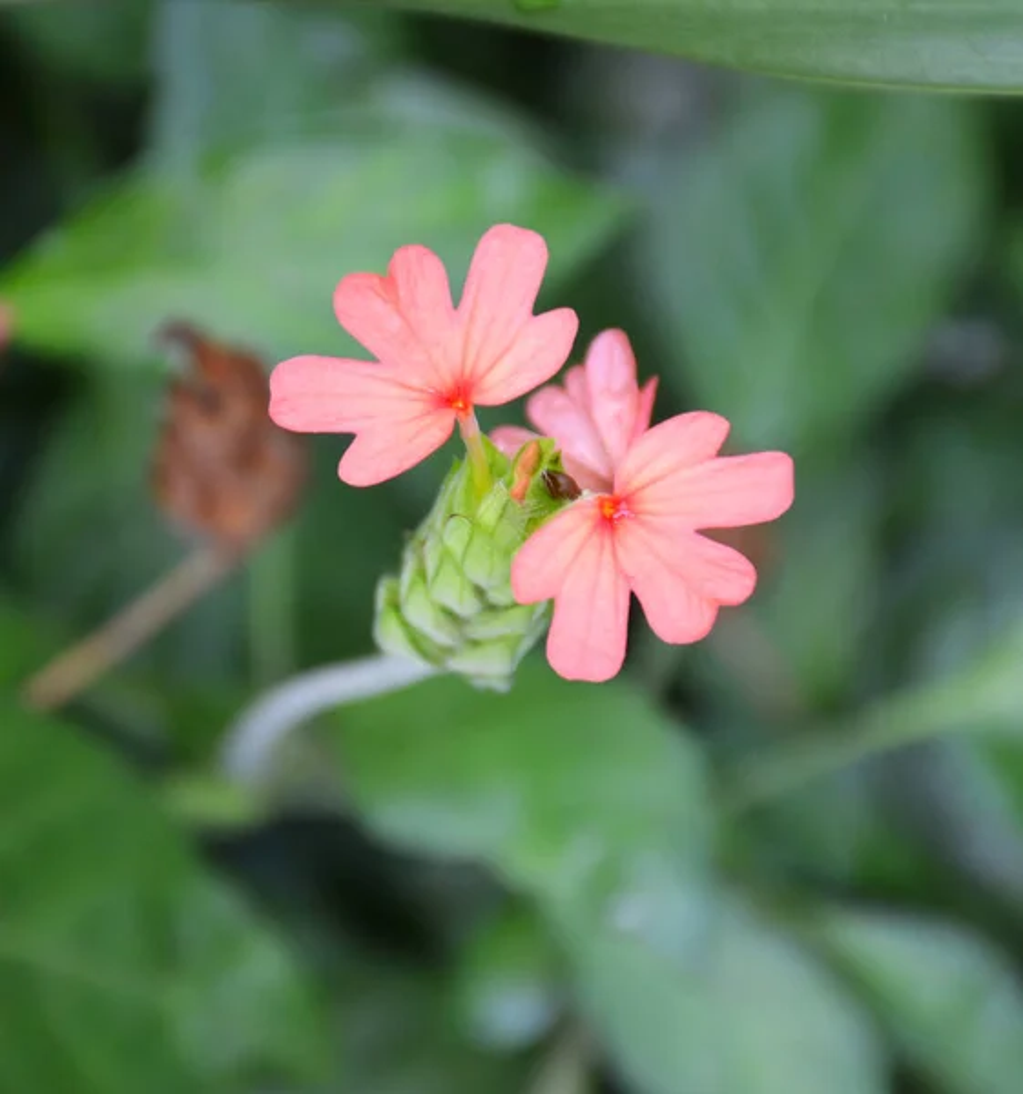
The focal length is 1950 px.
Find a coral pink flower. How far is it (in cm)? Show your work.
Location: (427, 352)
Edges: (292, 429), (544, 268)
Span in pixels = sqrt((544 - 292)^2 + (429 - 268)^2) = 299 px
Physical span: about 3.0 cm
Depth = focal length * physical span / span in pixels = 1950 * 3.0 / 299 = 19.6 cm
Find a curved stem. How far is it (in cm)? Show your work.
Location: (310, 704)
Edges: (223, 752), (407, 659)
Span in pixels = sqrt((407 - 223)^2 + (752 - 659)^2) = 206 px
Physical span: about 2.8 cm
Depth = focal length * physical span / span in pixels = 1950 * 2.8 / 206 = 26.5 cm
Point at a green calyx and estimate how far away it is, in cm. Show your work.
Location: (471, 571)
Edges: (434, 666), (531, 442)
Span in pixels = sqrt((531 - 434)^2 + (666 - 442)^2) = 244 px
Physical span: about 2.6 cm
Depth = focal length * physical span / span in pixels = 1950 * 2.6 / 244 = 20.8 cm
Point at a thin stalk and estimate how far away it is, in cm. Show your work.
Location: (128, 629)
Edges: (30, 704), (228, 555)
Span in pixels = sqrt((228 - 30)^2 + (704 - 555)^2) = 248 px
Physical span: about 4.1 cm
Depth = focal length * physical span / span in pixels = 1950 * 4.1 / 248 = 32.2 cm
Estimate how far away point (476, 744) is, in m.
0.311
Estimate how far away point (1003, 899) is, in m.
0.373
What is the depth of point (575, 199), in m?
0.312
